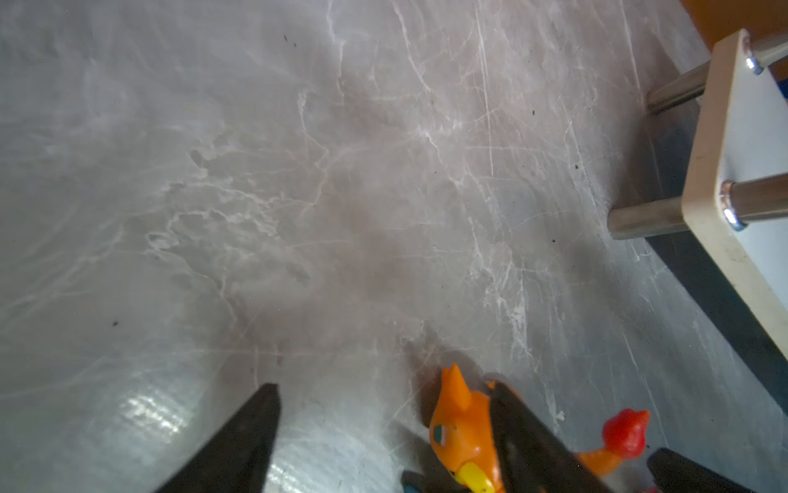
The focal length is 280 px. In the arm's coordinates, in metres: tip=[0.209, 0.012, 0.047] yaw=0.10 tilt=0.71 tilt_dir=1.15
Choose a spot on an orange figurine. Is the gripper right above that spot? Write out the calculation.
Orange figurine: pixel (461, 428)
Where the gripper would land: (345, 365)
Error right in the image ≈ 0.043 m
Error up in the image ≈ -0.021 m
Image right, in the arm's axes = (cos(yaw), sin(yaw)) = (cos(0.10), sin(0.10)) = (0.995, 0.100)
Image up, in the arm's axes = (-sin(yaw), cos(yaw)) = (-0.100, 0.995)
Move = error right * image right + error up * image up = 0.043 * (0.995, 0.100) + (-0.021) * (-0.100, 0.995) = (0.045, -0.017) m
New position = tip + move = (0.209, 0.012) + (0.045, -0.017) = (0.254, -0.005) m
Length of the move = sqrt(0.045^2 + (-0.017)^2) = 0.048 m
Lined up (within 0.02 m)? 0.048 >= 0.02, so no
